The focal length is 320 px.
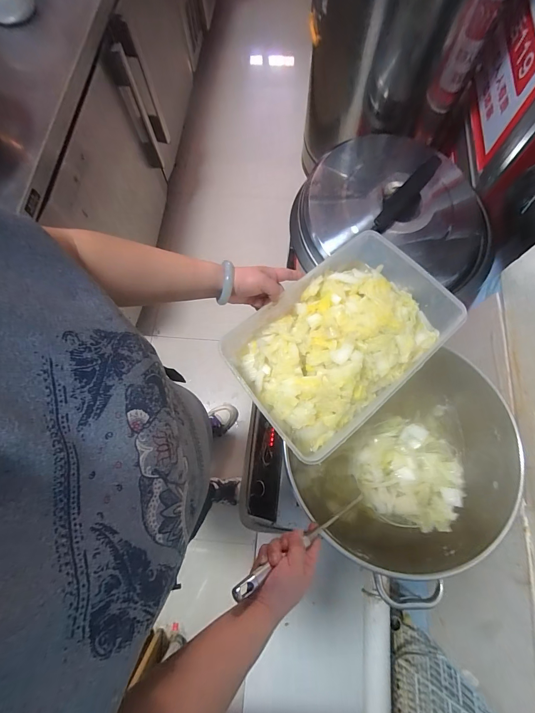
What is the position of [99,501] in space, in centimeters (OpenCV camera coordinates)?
(-11.5, 9.9, 21.8)

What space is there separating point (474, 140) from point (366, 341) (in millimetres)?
735

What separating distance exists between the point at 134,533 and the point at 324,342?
1.207 feet

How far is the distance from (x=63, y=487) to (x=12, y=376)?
0.252 feet

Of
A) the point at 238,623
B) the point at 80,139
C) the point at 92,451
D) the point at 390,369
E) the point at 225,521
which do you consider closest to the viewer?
the point at 92,451

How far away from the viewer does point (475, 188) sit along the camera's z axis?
82.8cm

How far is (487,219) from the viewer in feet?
2.590

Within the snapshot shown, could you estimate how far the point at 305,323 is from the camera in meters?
0.557

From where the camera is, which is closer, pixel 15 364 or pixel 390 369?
pixel 15 364

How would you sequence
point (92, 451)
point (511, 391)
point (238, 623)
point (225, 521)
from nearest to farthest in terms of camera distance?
1. point (92, 451)
2. point (238, 623)
3. point (511, 391)
4. point (225, 521)

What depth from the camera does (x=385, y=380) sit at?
526mm

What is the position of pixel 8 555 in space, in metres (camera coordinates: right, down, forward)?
(-0.140, 0.107, 0.173)

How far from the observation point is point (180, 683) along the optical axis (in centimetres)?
31.5

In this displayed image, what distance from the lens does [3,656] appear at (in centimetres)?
15.0

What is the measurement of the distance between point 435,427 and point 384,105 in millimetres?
824

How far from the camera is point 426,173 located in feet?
2.194

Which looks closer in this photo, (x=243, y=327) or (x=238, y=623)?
(x=238, y=623)

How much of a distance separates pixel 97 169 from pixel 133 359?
1.083m

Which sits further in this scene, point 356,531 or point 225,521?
point 225,521

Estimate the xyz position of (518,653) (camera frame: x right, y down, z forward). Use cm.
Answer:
(45.1, 53.4, 57.5)

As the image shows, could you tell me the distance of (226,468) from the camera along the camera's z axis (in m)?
1.347

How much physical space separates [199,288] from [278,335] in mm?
151

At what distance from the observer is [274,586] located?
0.399 meters
